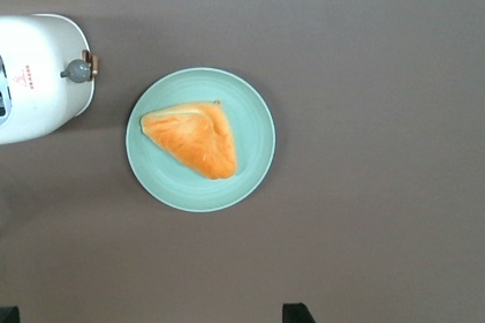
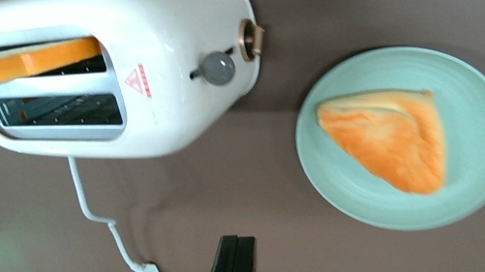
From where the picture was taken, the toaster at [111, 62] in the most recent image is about 25.6 cm away.
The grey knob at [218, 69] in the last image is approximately 2.4 cm in width.
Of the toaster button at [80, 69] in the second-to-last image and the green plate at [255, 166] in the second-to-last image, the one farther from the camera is the green plate.
